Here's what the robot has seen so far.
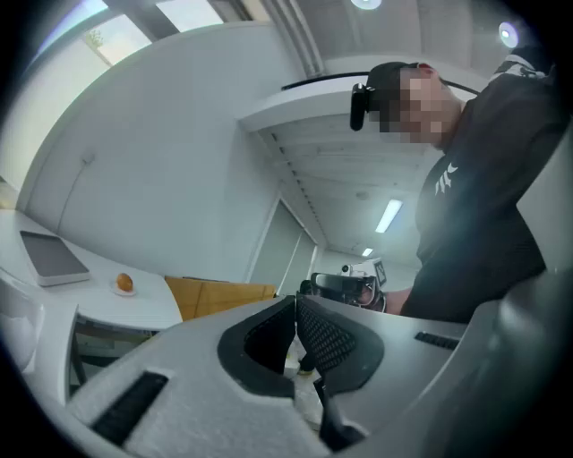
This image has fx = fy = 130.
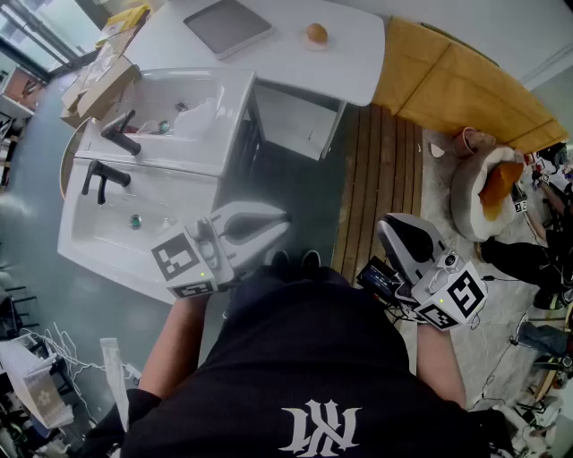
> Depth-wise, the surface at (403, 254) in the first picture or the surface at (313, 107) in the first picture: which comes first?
surface at (313, 107) in the first picture
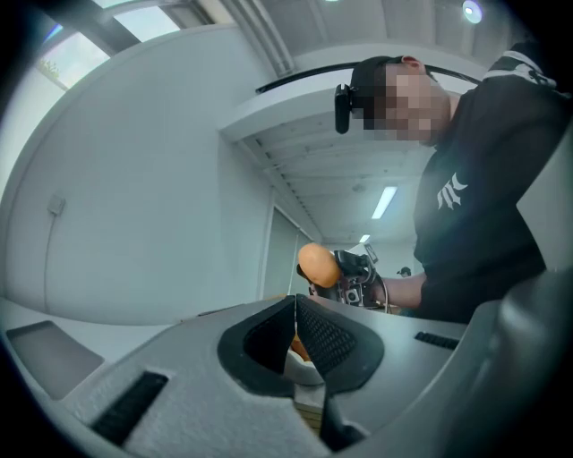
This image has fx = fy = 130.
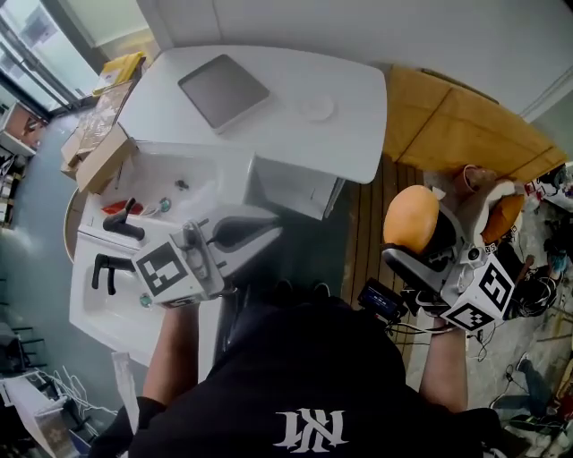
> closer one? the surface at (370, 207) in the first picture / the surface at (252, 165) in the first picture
surface at (252, 165) in the first picture
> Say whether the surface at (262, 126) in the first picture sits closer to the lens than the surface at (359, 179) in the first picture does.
Yes
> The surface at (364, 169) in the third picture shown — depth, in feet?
5.2
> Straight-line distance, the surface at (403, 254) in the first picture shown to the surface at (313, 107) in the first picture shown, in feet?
12.5
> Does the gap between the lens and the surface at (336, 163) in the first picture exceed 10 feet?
No
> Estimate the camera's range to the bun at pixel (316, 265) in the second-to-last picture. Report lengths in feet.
0.7
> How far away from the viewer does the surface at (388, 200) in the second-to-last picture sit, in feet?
5.3
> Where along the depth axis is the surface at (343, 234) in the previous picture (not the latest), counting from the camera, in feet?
12.4
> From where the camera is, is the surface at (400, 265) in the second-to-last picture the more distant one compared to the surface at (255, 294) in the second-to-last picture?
Yes
